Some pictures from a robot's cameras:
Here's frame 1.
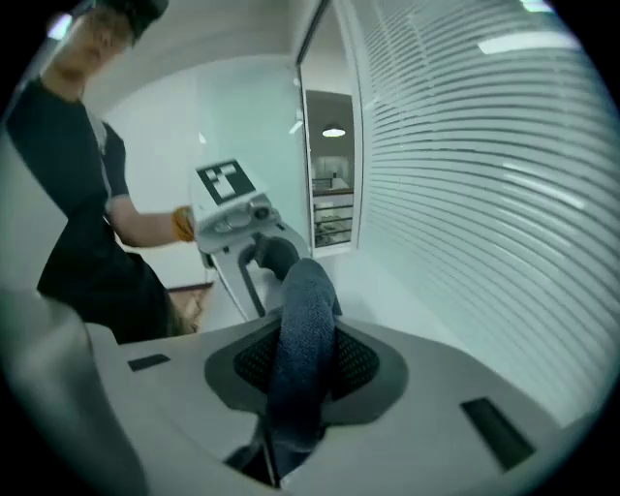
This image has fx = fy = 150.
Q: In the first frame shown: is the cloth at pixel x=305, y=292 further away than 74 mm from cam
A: yes
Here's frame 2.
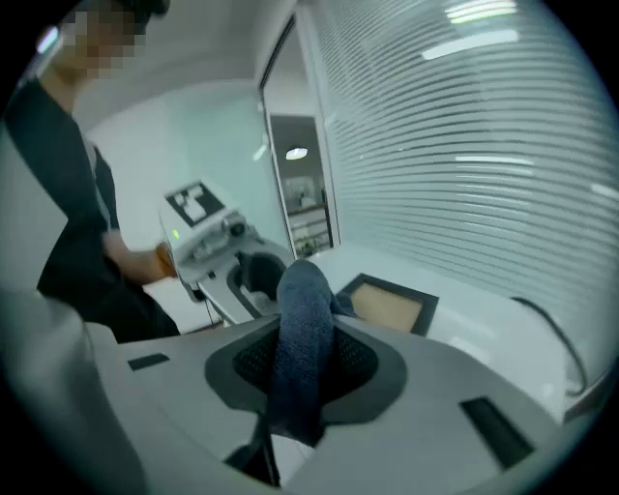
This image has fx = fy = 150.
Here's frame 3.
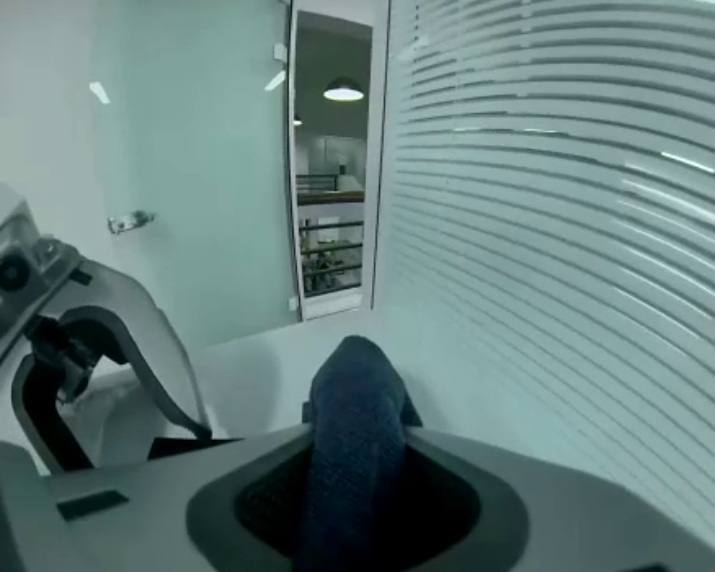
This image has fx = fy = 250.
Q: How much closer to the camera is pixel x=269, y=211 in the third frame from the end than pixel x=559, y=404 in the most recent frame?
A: 89 mm
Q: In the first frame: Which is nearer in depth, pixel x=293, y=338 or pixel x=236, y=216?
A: pixel x=293, y=338
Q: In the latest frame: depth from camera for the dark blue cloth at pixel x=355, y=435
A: 75 mm
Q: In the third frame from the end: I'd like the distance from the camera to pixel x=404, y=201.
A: 374 mm
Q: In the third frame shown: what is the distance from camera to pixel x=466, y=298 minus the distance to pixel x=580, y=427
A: 157 mm
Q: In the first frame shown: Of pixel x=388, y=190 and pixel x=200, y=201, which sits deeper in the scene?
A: pixel x=388, y=190
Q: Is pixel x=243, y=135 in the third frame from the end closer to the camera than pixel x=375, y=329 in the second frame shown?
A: no
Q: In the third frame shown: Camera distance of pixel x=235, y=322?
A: 1400 mm
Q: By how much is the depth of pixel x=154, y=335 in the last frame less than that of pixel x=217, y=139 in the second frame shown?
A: 969 mm
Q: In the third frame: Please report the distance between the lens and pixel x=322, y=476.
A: 67 mm
